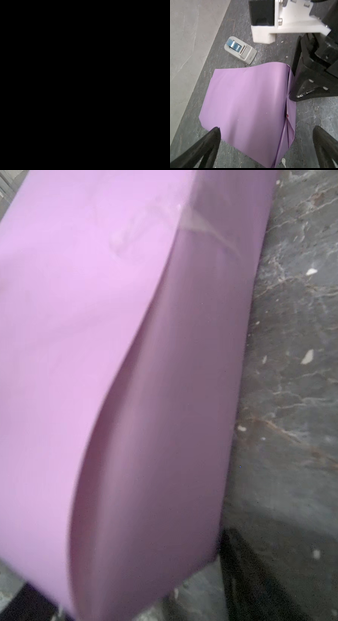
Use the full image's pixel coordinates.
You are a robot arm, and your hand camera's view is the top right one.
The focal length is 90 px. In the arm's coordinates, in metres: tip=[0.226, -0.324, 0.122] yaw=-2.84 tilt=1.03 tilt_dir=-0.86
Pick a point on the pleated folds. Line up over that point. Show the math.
Pleated folds: at (290, 123)
Going straight down, the gripper lands at: (286, 131)
Offset right in the image ~ 0.004 m
Offset up in the image ~ 0.010 m
Image right, in the arm's axes = (cos(yaw), sin(yaw)) = (cos(-2.84), sin(-2.84)) = (-0.955, -0.297)
Image up, in the arm's axes = (-sin(yaw), cos(yaw)) = (0.297, -0.955)
Move = offset right * image right + offset up * image up = 0.004 * (-0.955, -0.297) + 0.010 * (0.297, -0.955) = (-0.001, -0.011) m
Target = tip + move = (0.226, -0.324) + (-0.001, -0.011) = (0.225, -0.335) m
Length of the move = sqrt((-0.001)**2 + (-0.011)**2) = 0.011 m
Already lined up (within 0.02 m)? 0.011 < 0.02, so yes
